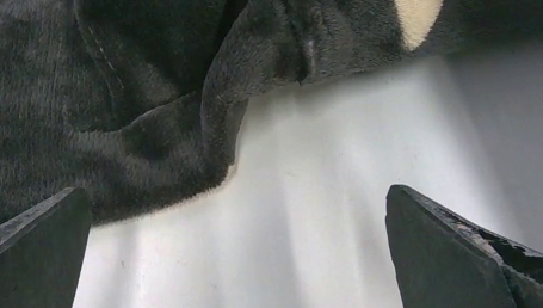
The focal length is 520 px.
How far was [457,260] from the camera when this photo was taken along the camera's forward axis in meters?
0.104

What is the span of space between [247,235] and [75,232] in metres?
0.083

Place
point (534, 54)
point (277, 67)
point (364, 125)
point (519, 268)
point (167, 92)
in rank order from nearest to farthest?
point (519, 268)
point (277, 67)
point (167, 92)
point (364, 125)
point (534, 54)

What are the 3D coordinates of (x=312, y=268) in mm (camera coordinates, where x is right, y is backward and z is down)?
(15, -202, 44)

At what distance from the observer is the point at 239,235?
0.670ft

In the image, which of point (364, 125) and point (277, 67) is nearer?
point (277, 67)

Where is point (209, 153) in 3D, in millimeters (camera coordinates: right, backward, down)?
(-24, -198, 0)

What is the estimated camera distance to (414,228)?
12.8 cm

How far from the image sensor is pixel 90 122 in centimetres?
21.0

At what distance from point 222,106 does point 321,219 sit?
0.064 m

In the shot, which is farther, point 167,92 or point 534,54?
point 534,54

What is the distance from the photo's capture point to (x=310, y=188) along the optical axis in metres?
0.217

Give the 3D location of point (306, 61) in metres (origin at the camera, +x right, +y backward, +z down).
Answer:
(0.013, -0.192, -0.035)

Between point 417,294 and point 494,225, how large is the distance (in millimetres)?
109

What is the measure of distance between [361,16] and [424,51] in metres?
0.038

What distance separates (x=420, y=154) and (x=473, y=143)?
26 mm

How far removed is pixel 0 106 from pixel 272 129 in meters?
0.115

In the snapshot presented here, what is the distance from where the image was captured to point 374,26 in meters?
0.204

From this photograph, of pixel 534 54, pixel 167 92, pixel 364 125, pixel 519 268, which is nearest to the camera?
pixel 519 268

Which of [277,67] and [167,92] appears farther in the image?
[167,92]

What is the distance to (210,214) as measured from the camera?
0.206 m

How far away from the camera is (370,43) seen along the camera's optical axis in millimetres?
207

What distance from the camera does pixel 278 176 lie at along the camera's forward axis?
0.218 metres
